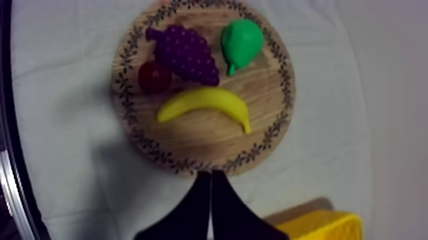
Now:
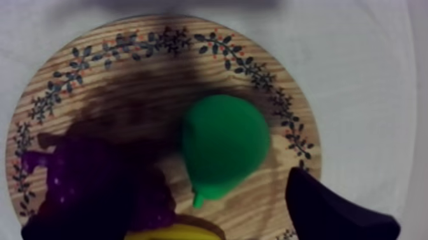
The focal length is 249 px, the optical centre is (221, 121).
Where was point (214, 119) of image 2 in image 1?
[240, 22]
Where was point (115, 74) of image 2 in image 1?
[192, 11]
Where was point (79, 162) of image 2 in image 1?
[181, 31]
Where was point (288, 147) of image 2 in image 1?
[273, 57]
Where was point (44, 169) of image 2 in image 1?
[144, 51]
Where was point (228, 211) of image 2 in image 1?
[245, 92]
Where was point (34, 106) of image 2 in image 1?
[147, 19]
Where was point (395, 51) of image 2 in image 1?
[329, 23]
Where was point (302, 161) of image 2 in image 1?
[282, 65]
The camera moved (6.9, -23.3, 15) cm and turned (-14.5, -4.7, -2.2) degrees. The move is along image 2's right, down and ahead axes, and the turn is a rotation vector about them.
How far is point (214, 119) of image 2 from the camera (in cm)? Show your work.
Match in image 1: (240, 22)
Lens distortion: too large to triangulate
Depth by eye ≈ 15.9 cm
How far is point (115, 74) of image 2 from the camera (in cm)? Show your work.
Match in image 1: (192, 11)
Lens distortion: too large to triangulate
Depth by eye ≈ 17.2 cm
